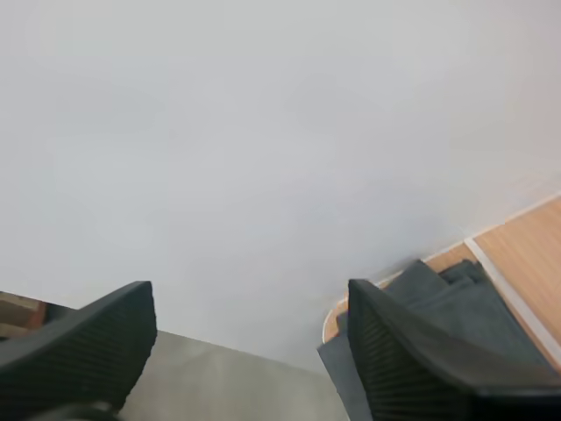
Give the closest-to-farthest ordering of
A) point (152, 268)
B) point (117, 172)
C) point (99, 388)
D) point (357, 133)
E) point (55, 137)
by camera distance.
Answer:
point (99, 388) → point (55, 137) → point (117, 172) → point (357, 133) → point (152, 268)

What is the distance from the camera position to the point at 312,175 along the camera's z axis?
0.247 m

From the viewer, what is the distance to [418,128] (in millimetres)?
238

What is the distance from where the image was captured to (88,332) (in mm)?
82

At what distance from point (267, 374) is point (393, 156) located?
110.5 centimetres

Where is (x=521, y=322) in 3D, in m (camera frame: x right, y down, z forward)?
(0.260, 0.126, 0.374)

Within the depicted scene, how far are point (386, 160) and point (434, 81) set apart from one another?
0.063 meters

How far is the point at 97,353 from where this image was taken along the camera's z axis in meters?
0.086

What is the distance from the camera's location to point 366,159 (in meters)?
0.248

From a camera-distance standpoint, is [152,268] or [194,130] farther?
[152,268]

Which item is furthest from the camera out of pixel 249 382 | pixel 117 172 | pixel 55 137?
pixel 249 382

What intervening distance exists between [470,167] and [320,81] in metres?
0.172

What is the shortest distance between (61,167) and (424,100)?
0.736ft

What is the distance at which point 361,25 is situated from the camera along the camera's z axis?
0.573 ft

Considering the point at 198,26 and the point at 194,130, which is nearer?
the point at 198,26

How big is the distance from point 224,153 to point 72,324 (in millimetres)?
147

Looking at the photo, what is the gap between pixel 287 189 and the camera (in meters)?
0.251

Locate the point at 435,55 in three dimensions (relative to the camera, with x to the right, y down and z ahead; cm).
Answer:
(8.7, -9.0, 19.8)

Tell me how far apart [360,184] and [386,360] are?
0.648ft

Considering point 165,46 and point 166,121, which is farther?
point 166,121

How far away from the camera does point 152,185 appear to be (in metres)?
0.217

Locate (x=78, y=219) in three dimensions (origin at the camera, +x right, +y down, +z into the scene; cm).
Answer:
(-13.6, 0.7, 22.2)

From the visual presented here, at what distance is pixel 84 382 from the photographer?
0.081 meters
